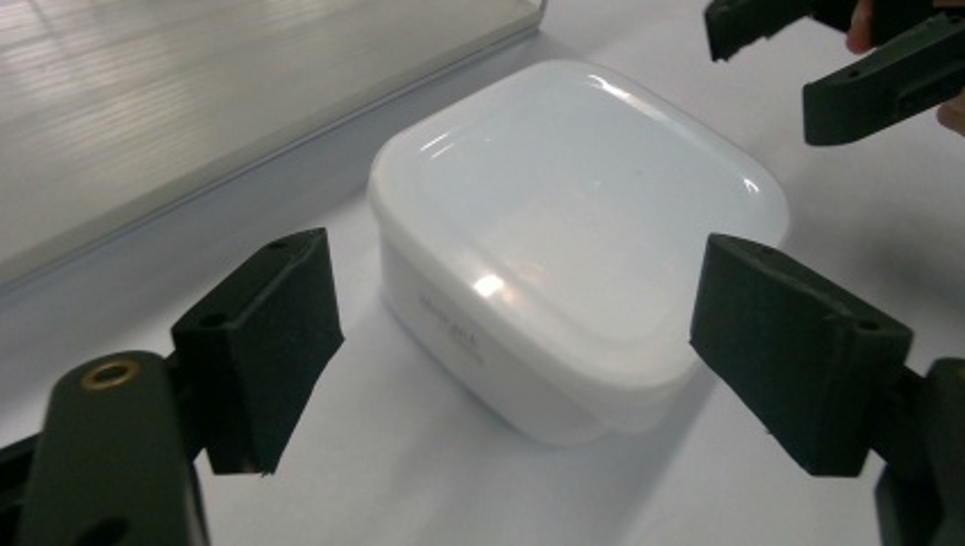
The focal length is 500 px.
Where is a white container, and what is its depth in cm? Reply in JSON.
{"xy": [554, 192], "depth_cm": 15.9}
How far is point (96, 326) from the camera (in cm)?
17.0
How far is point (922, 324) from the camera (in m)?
0.24
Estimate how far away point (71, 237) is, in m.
0.17
